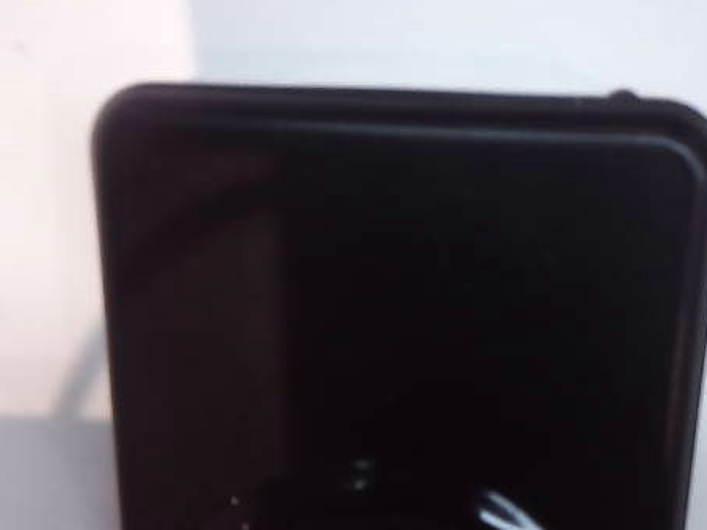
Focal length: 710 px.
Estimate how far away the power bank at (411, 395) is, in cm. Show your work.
Physical size ≈ 7.0 cm
Edge pixels: (114, 396), (699, 395)
Size in the image = √((699 − 114)² + (396 − 395)²) = 585 px
Depth = focal length × physical size / size in the image = 710 × 7.0 / 585 = 8.5 cm
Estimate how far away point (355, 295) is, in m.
0.081
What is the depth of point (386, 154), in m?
0.079
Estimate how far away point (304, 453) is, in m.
0.085
